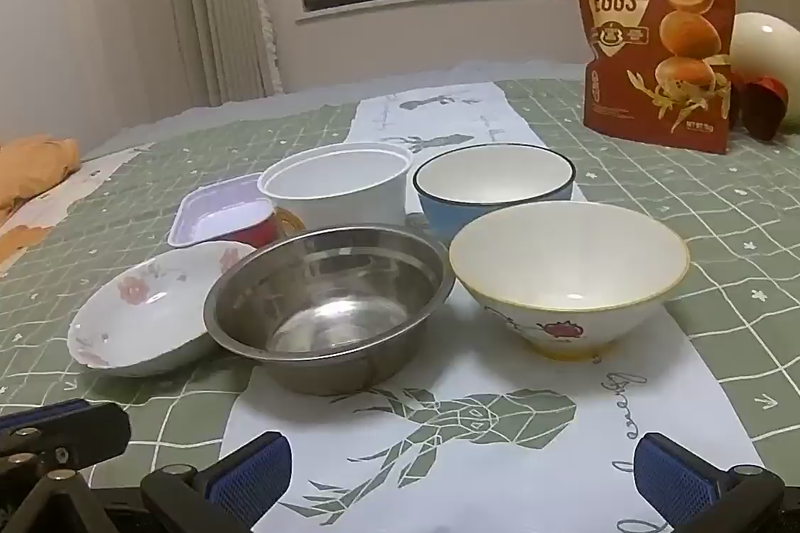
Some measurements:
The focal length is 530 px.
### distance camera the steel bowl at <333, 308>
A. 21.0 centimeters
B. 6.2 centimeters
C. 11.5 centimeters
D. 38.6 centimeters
D

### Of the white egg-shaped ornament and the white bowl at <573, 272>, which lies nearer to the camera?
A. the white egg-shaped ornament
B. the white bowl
B

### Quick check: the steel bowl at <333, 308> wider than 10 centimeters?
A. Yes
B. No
A

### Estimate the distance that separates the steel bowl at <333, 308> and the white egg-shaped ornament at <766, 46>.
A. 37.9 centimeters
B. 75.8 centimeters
B

